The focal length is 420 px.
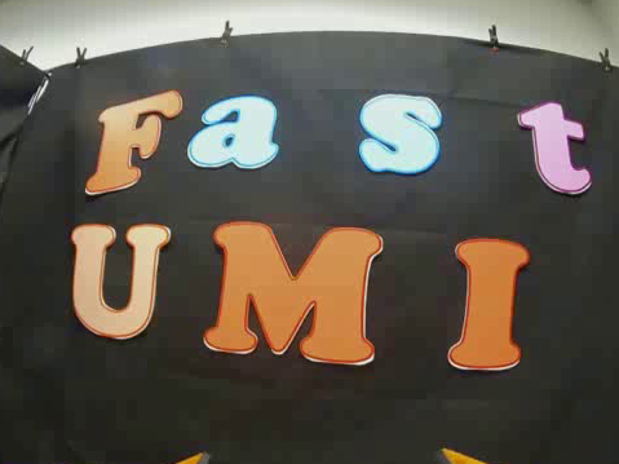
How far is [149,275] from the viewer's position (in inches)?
37.48

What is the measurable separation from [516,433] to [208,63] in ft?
4.639

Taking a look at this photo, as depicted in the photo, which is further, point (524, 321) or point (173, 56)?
point (173, 56)

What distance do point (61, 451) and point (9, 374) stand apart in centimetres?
28.0

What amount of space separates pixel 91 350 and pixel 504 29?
1867 mm

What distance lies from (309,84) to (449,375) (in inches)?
36.32

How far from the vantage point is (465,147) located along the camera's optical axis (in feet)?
3.252

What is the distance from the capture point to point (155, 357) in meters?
0.879

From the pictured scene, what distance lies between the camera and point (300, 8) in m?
1.449

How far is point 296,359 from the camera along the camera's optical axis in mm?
836

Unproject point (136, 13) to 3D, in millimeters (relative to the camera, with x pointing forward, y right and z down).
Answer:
(1541, -767, -1143)

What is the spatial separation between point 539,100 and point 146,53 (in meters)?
1.271

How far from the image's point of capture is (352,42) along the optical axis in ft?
3.899

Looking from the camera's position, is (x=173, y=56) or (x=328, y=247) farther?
(x=173, y=56)

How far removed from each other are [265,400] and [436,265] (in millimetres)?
488

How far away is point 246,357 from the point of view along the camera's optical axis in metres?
0.851

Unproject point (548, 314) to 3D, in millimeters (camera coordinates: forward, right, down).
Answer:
(808, 524, 194)

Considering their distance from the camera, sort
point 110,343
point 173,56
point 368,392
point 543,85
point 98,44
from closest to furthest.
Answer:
1. point 368,392
2. point 110,343
3. point 543,85
4. point 173,56
5. point 98,44

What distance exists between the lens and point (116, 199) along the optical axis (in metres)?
1.058

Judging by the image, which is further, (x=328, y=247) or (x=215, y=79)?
(x=215, y=79)

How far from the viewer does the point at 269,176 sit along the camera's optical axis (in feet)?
3.328

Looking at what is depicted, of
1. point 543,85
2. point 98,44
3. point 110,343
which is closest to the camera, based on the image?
point 110,343

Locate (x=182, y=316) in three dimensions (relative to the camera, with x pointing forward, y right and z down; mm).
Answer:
(904, -286, 210)
